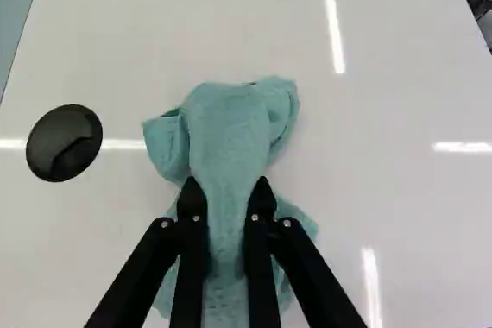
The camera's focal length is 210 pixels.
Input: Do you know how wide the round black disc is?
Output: roughly 91 mm
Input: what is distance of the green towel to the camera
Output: 135 mm or so.
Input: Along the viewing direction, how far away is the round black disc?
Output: Roughly 229 mm.
